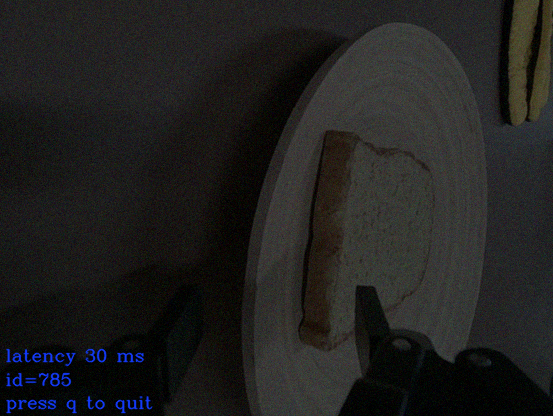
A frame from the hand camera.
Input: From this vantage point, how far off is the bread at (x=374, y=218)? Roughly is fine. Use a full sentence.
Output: In this image, the depth of the bread at (x=374, y=218) is roughly 25 cm.
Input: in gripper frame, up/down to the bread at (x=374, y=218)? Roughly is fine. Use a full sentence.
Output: The TCP, moving up or down in the tool frame to center on the bread at (x=374, y=218), needs to go 2 cm up.
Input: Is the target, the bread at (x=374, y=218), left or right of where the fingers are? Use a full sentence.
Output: To reach the bread at (x=374, y=218), the hand has to go right.
